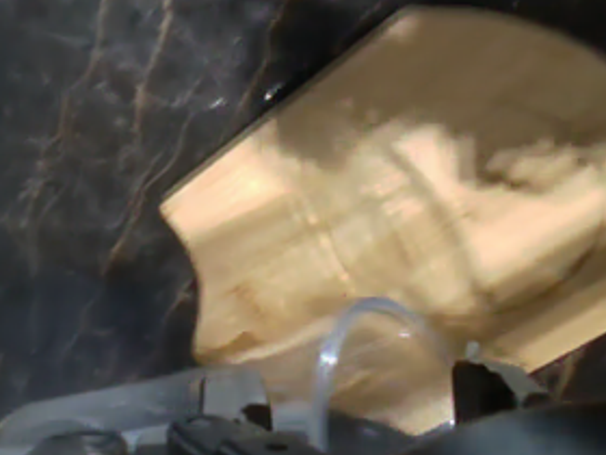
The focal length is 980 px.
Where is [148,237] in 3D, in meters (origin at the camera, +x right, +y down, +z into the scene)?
(-0.062, 0.004, 0.391)

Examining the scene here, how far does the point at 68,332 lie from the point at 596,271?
0.705ft

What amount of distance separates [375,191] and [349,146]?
0.02m

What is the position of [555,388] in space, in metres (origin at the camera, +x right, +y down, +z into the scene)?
(0.103, 0.066, 0.426)

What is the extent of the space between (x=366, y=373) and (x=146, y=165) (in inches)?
5.01

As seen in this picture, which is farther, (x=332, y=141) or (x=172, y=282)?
(x=172, y=282)

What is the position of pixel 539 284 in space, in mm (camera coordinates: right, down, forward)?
(89, 21, 388)

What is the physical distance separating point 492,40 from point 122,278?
0.17m

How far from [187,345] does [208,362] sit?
0.54 inches

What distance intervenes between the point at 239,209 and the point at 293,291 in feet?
0.14

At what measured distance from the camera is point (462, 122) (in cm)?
35.2

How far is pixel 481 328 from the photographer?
1.311 ft

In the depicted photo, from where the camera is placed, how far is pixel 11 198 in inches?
15.04

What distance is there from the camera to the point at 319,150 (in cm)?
36.0

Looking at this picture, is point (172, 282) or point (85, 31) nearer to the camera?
point (85, 31)

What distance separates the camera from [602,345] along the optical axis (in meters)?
0.41

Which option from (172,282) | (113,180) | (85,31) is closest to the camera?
(85,31)

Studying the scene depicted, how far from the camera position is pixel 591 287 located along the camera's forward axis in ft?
1.27

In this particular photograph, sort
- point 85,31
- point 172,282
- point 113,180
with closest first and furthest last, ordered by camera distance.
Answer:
point 85,31 < point 113,180 < point 172,282

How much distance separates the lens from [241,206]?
0.37 meters

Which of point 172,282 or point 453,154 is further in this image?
point 172,282

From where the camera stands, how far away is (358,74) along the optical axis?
1.130 ft

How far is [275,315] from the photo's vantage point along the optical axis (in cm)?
39.7
